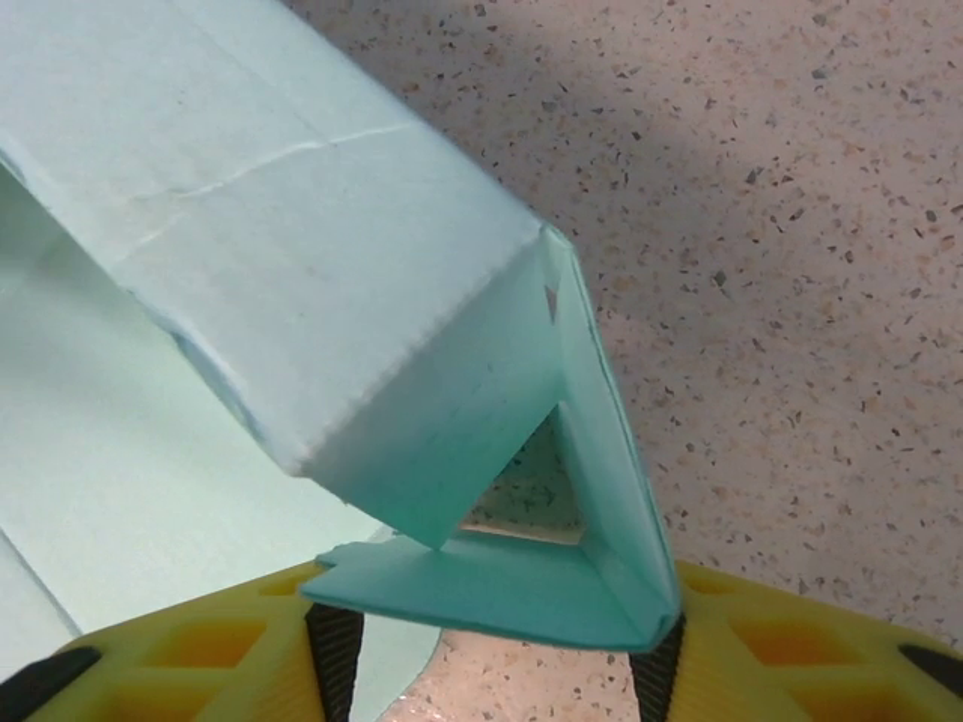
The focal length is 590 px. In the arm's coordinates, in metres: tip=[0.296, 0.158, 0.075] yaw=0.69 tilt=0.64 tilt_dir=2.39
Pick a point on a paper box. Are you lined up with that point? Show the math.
Paper box: at (379, 309)
Spot straight below the gripper: (499, 571)
Error right in the image: about -0.013 m
Error up in the image: about 0.039 m
Image right, in the arm's axes = (cos(yaw), sin(yaw)) = (cos(0.69), sin(0.69)) = (0.771, 0.637)
Image up, in the arm's axes = (-sin(yaw), cos(yaw)) = (-0.637, 0.771)
Move = error right * image right + error up * image up = -0.013 * (0.771, 0.637) + 0.039 * (-0.637, 0.771) = (-0.035, 0.022) m
Goal = tip + move = (0.296, 0.158) + (-0.035, 0.022) = (0.261, 0.180) m
Length of the move = sqrt((-0.035)^2 + 0.022^2) = 0.041 m
Lined up (within 0.02 m)? 0.041 >= 0.02, so no
